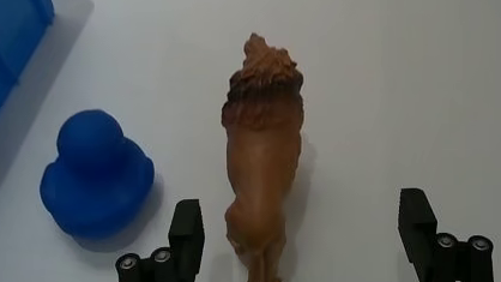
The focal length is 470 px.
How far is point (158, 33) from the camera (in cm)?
29.5
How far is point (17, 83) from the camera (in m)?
0.256
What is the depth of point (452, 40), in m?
0.312
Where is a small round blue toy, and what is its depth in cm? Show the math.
Position in the image: (95, 187)
Edges: (58, 139), (130, 221)
Size in pixels = sqrt((130 - 58)^2 + (221 - 139)^2) = 109 px
Actual size: about 4.6 cm
Depth = focal length * actual size / size in pixels = 470 * 4.6 / 109 = 19.8 cm
